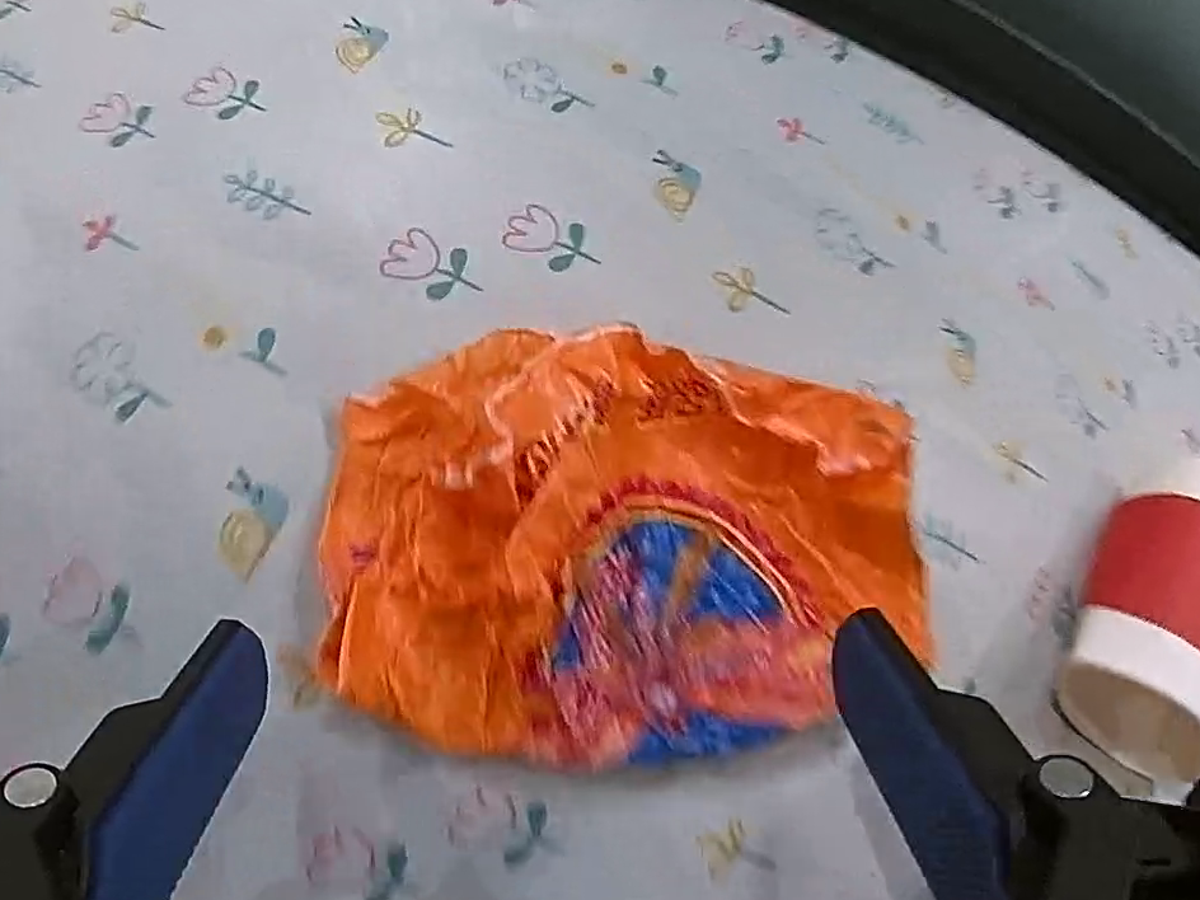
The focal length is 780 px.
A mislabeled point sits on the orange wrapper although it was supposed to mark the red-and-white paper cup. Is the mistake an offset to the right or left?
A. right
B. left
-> B
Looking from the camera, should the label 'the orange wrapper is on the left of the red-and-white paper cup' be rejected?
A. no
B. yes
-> A
